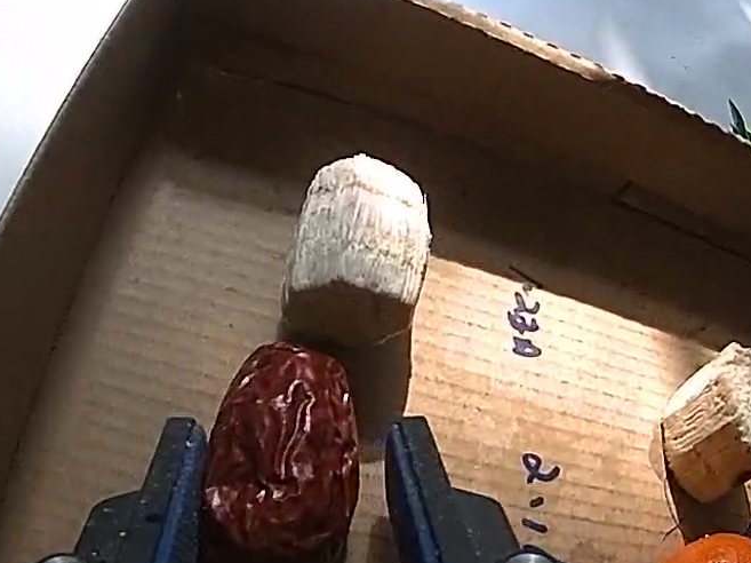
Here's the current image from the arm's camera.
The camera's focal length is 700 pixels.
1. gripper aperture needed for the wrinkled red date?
1.0in
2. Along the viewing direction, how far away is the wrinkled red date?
4.3in
